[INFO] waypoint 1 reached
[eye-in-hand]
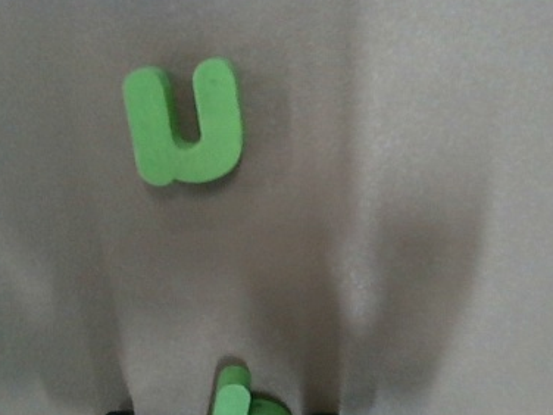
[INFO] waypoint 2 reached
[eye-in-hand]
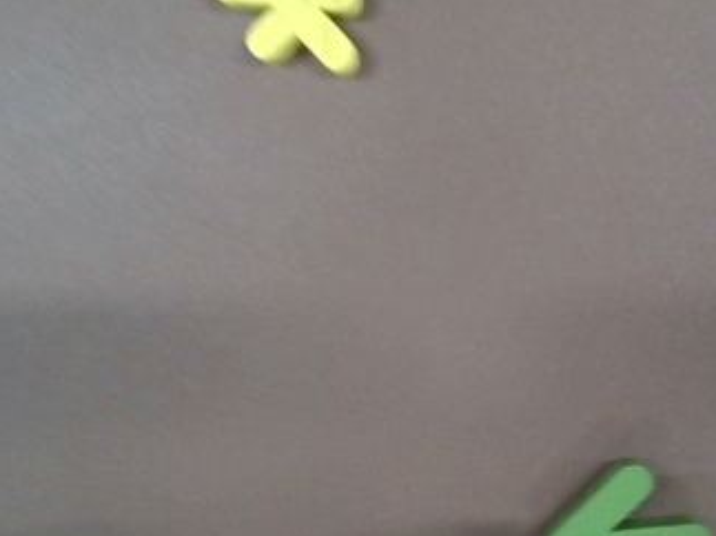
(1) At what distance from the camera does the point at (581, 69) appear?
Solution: 198 millimeters
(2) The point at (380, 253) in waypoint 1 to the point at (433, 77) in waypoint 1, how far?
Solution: 40 millimeters
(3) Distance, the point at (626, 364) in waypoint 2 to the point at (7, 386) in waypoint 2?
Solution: 152 millimeters
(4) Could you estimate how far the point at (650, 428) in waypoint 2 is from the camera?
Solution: 198 millimeters
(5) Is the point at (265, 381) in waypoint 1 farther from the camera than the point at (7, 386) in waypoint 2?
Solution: no
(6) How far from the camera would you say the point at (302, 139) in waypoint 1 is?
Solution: 125 millimeters
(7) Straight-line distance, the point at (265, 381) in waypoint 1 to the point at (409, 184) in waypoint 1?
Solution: 61 millimeters
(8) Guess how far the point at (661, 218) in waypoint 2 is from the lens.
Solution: 196 millimeters
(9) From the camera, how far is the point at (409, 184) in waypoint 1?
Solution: 128 millimeters
